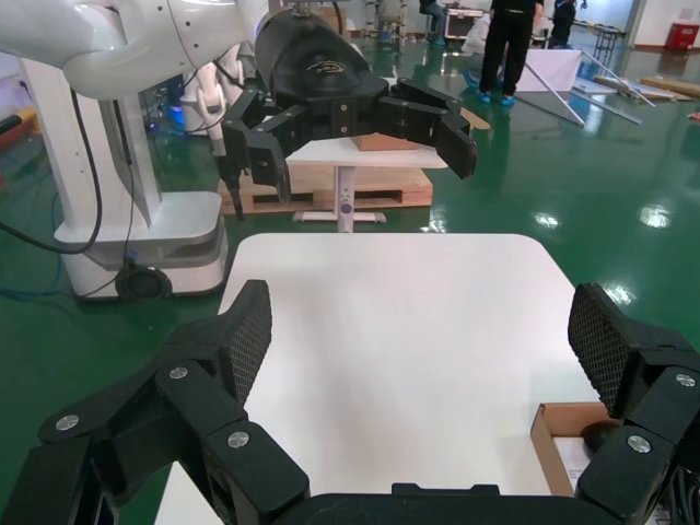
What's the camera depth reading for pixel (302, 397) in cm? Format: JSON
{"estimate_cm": 60.7}
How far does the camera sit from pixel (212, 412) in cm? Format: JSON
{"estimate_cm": 9.0}
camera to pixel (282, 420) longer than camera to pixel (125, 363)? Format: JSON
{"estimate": false}
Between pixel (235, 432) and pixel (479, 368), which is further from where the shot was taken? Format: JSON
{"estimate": "pixel (479, 368)"}
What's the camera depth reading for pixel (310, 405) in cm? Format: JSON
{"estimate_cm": 59.7}
